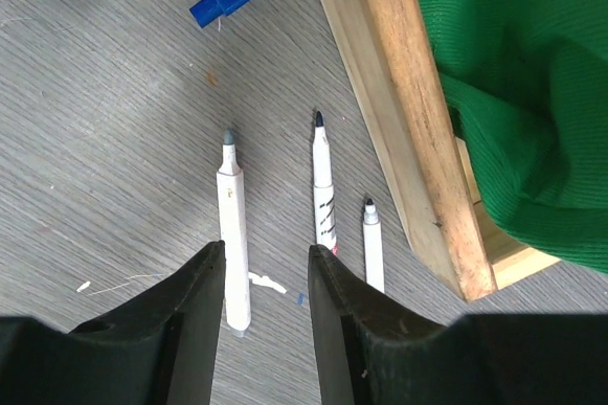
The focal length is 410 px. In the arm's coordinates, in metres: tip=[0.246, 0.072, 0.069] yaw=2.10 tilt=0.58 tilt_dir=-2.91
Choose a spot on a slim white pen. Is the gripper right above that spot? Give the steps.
Slim white pen: pixel (229, 176)
Where the gripper would land: (246, 203)
Offset right in the picture ≈ -0.008 m
Offset up in the picture ≈ 0.015 m
Picture right, in the arm's axes = (cos(yaw), sin(yaw)) = (cos(2.10), sin(2.10)) = (-0.505, 0.863)
Picture up, in the arm's axes = (-sin(yaw), cos(yaw)) = (-0.863, -0.505)
Move = offset right × picture right + offset up × picture up = -0.008 × (-0.505, 0.863) + 0.015 × (-0.863, -0.505) = (-0.009, -0.014) m
New position = tip + move = (0.246, 0.072) + (-0.009, -0.014) = (0.237, 0.058) m
Length of the move = √((-0.009)² + (-0.014)²) = 0.017 m
Lined up (within 0.02 m)? 0.017 < 0.02, so yes
